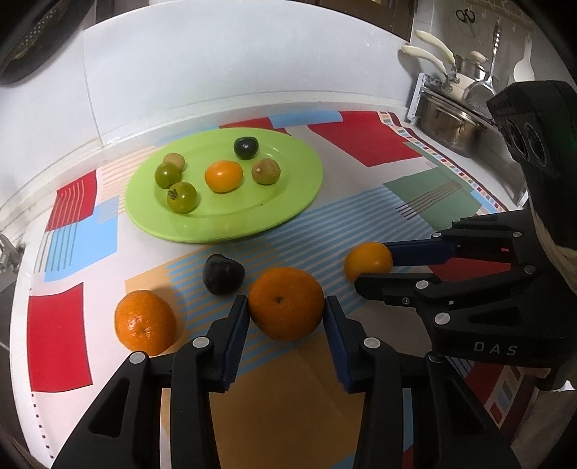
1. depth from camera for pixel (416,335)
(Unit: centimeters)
13.0 centimeters
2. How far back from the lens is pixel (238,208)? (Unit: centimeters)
19.4 centimeters
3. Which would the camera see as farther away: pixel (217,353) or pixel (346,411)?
pixel (346,411)
